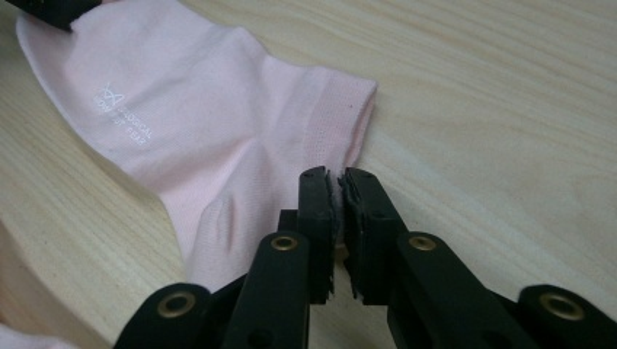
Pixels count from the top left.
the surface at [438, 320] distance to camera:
5.1 cm
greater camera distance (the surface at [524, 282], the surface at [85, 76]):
The surface at [85, 76]
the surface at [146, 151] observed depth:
10.3 cm
